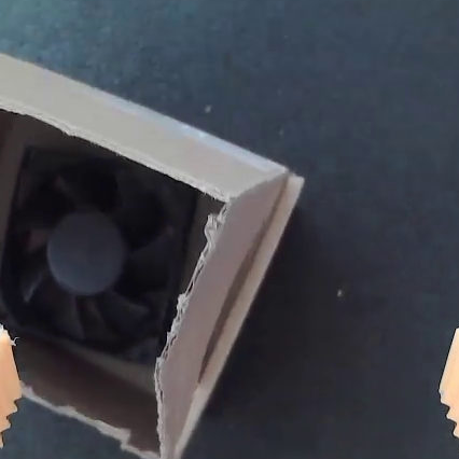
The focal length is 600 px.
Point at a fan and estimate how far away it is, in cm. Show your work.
Location: (92, 261)
Edges: (6, 232), (181, 270)
Span in pixels = √((181 - 6)² + (270 - 232)²) = 179 px
Physical span ≈ 9.5 cm
Distance = focal length × physical span / span in pixels = 600 × 9.5 / 179 = 31.8 cm
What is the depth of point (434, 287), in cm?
30.7
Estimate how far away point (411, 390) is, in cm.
30.6
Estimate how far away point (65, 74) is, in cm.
32.7
